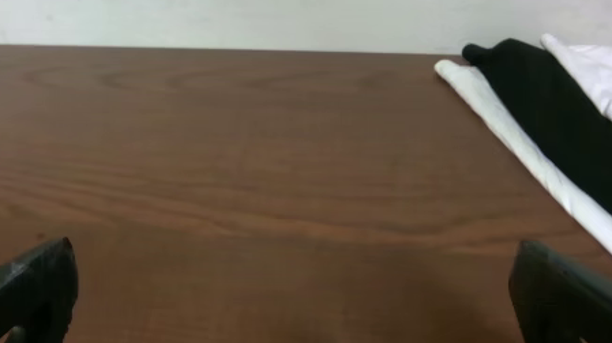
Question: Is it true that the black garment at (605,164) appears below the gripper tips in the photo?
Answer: No.

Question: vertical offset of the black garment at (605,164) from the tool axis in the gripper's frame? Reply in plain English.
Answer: In the gripper's own frame, the vertical correction needed to align with the black garment at (605,164) is 11.4 centimeters down.

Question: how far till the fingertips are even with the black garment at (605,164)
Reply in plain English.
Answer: Along where the gripper points, the separation between its tips and the black garment at (605,164) is 23.7 centimeters.

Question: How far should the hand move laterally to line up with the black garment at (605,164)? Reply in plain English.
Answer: The off-center distance of the black garment at (605,164) from the gripper centerline is 25.4 centimeters to the right.

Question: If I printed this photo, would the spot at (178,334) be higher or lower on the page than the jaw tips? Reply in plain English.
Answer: In the photo, the spot at (178,334) appears lower than the jaw tips.

